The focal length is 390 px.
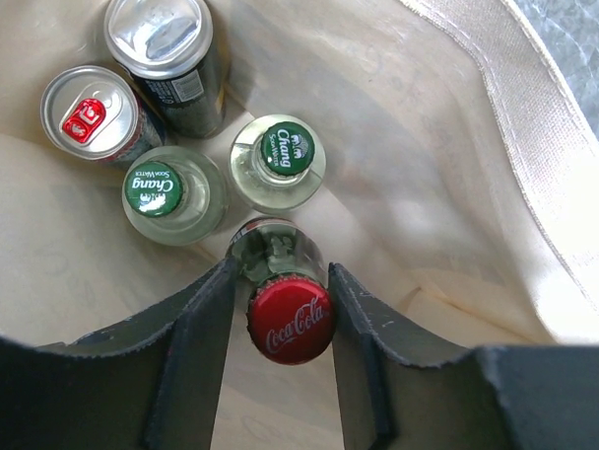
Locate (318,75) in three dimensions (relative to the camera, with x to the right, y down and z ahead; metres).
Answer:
(0.011, -0.088, 0.227)

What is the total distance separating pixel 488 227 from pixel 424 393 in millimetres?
182

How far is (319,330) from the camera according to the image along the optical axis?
0.381ft

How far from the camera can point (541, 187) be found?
0.483 ft

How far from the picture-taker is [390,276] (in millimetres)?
373

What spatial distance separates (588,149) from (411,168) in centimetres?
11.7

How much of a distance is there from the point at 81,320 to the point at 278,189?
0.12m

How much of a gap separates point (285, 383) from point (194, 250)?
143mm

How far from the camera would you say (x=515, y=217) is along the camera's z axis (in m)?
0.17

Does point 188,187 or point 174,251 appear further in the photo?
point 174,251

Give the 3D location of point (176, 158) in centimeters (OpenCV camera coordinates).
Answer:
(-7.0, -3.8, 21.9)

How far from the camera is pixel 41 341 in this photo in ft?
0.41

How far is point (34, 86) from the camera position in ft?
0.64

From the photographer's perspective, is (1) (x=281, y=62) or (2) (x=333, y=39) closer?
(2) (x=333, y=39)

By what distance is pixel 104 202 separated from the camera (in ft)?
0.78

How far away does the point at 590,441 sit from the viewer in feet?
0.10

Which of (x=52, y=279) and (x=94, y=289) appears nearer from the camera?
(x=52, y=279)
